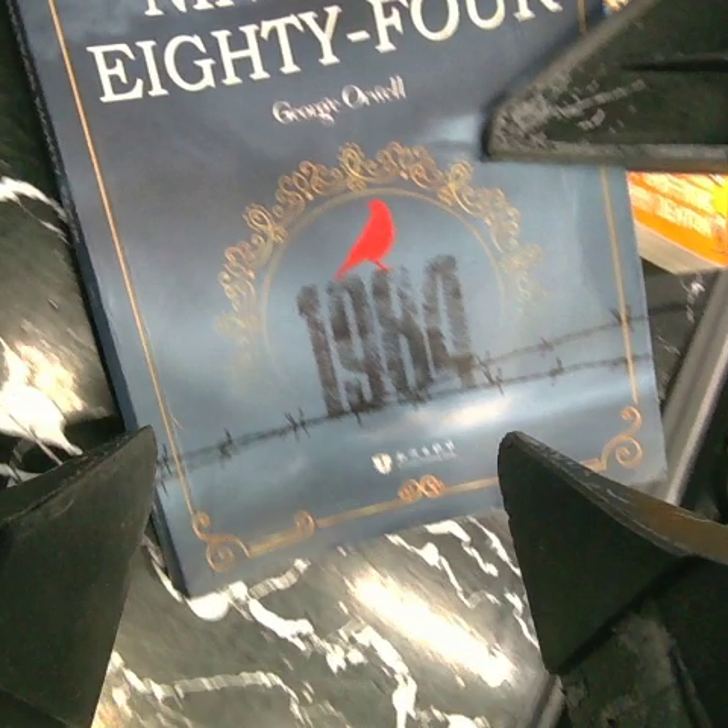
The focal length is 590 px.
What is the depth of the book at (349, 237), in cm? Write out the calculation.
True size ≈ 14.8 cm
Edges: (89, 301), (623, 171)
Size in pixels = √((623 − 89)² + (301 − 171)²) = 550 px
Distance from the camera = focal length × true size / size in pixels = 590 × 14.8 / 550 = 15.9 cm
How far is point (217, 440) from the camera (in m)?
0.161
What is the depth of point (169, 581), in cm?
17.6
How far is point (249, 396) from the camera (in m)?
0.162
